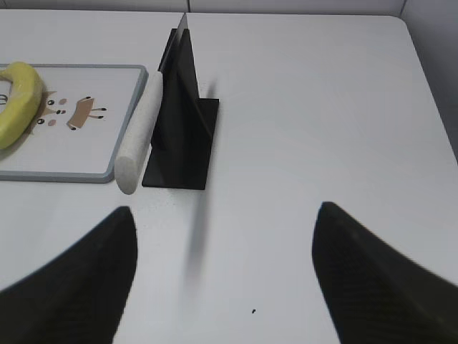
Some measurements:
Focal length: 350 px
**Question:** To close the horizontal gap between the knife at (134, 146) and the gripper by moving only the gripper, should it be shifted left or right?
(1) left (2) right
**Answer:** 1

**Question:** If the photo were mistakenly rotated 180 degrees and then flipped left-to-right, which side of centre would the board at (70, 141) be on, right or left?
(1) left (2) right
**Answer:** 1

